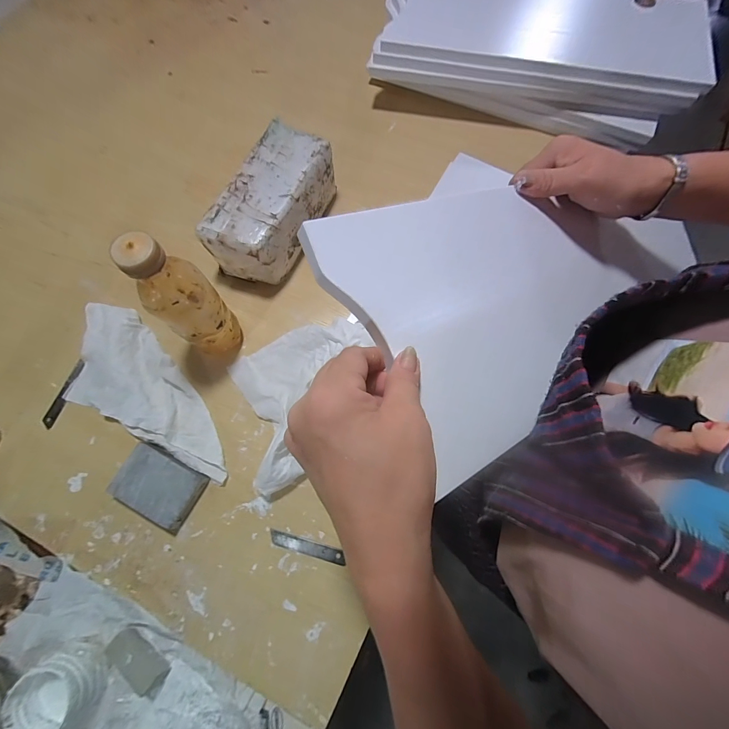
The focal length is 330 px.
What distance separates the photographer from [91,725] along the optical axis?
36.8 cm

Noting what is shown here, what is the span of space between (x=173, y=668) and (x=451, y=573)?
36.8cm

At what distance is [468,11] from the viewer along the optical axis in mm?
594

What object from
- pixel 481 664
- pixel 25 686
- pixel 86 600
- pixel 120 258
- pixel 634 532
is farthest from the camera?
pixel 86 600

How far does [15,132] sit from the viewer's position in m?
0.62

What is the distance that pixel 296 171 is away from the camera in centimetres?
45.3

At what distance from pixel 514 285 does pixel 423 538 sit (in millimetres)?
232

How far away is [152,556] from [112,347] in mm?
277

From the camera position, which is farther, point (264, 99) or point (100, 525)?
point (264, 99)

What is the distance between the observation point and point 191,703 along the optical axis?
1.215ft

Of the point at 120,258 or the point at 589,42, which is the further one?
the point at 589,42

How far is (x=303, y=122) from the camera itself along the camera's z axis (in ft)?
2.06

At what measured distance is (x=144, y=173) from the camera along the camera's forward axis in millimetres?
584

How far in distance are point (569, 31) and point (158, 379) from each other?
0.92 meters

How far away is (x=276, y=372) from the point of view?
474mm

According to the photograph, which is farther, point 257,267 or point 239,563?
point 257,267

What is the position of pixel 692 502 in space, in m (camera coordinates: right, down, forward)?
(0.151, 0.064, 0.152)

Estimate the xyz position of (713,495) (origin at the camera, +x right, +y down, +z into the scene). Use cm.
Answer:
(15.7, 5.9, 14.8)

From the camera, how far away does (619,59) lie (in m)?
0.63

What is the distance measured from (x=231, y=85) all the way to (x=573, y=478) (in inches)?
33.57

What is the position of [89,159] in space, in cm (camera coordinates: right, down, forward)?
(-49.3, -36.8, 59.1)

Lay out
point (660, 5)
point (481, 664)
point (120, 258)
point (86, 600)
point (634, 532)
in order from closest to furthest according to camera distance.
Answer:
point (634, 532) < point (481, 664) < point (120, 258) < point (86, 600) < point (660, 5)

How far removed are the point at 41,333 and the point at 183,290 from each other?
336mm
